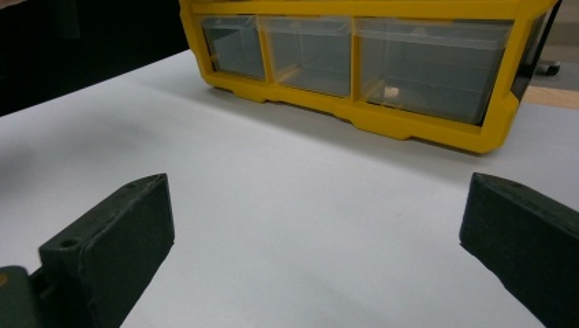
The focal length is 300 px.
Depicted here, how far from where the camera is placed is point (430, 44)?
0.742 feet

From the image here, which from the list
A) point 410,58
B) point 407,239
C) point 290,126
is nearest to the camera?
point 407,239

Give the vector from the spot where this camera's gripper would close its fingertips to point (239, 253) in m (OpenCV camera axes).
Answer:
(-0.043, 0.055, 0.091)

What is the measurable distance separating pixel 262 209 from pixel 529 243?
18.2 centimetres

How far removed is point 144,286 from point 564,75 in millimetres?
2088

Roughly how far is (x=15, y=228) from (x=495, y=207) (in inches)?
13.42

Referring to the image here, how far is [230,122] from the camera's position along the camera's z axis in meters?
0.36

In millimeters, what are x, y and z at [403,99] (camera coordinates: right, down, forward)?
(108, -61, 278)

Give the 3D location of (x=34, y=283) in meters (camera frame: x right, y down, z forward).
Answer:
(-0.048, 0.023, 0.056)

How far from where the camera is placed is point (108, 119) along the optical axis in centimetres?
41.5

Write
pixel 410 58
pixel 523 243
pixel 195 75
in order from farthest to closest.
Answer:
pixel 195 75 > pixel 410 58 > pixel 523 243

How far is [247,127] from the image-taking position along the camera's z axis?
34.5cm

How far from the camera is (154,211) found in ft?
0.27

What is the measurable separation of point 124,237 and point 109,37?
1157mm

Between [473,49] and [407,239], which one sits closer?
[407,239]

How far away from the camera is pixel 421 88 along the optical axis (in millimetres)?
263

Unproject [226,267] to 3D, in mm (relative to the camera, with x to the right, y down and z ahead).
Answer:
(-42, 68, 196)

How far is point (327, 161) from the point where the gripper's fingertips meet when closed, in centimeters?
16.3

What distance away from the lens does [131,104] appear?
452 millimetres

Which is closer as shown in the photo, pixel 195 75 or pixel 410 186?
pixel 410 186

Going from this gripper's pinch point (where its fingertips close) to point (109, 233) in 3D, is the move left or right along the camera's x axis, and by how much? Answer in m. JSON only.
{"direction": "left", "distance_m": 0.048}

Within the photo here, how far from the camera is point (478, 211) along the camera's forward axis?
0.08 m

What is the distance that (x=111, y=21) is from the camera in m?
0.97

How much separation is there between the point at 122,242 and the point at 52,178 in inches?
12.65

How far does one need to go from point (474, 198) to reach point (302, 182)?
0.570ft

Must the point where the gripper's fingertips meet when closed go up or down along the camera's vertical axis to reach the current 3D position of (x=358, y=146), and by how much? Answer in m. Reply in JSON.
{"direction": "up", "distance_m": 0.022}
